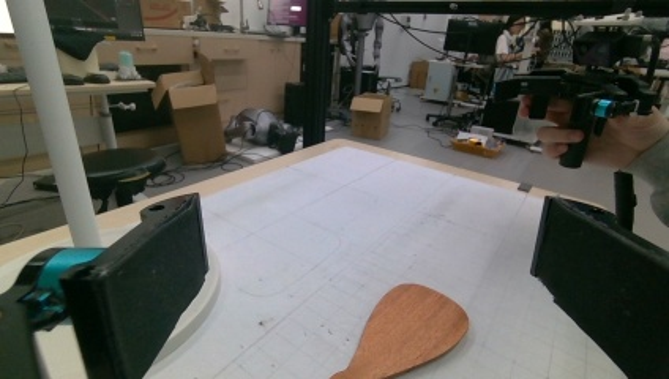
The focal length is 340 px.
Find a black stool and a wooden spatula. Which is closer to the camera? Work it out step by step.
Black stool: at (119, 169), depth ≈ 108.2 cm
Wooden spatula: at (417, 327), depth ≈ 29.3 cm
Compare the depths: 29.3 < 108.2
Closer: wooden spatula
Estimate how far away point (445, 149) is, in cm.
307.6
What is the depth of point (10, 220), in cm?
156.6
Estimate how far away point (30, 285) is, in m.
0.069
